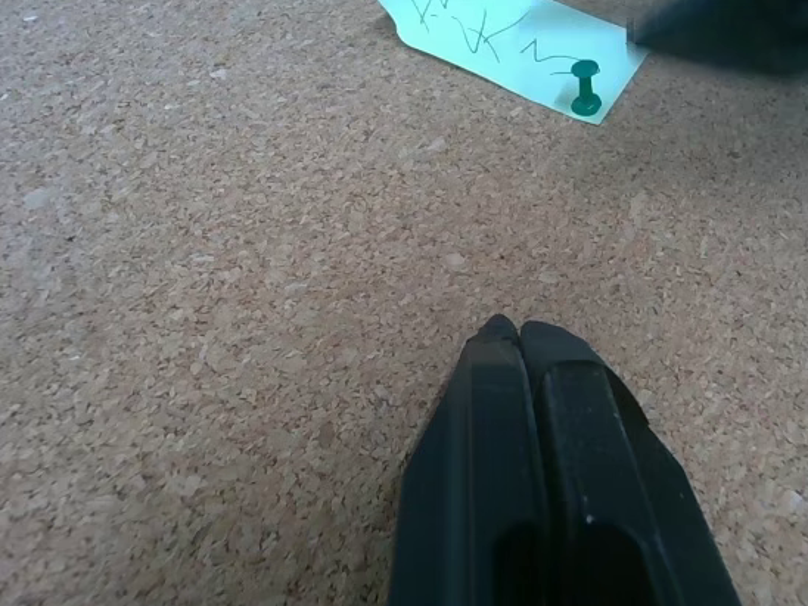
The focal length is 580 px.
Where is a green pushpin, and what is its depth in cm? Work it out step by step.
Pixel: (589, 87)
Opposite edges: (585, 59), (587, 115)
Size in pixels = √((587 − 585)² + (115 − 59)²) = 56 px
Real size ≈ 1.4 cm
Depth = focal length × real size / size in pixels = 580 × 1.4 / 56 = 14.5 cm
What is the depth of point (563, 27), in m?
0.18
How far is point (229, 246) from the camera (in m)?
0.12
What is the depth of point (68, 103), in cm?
13.7
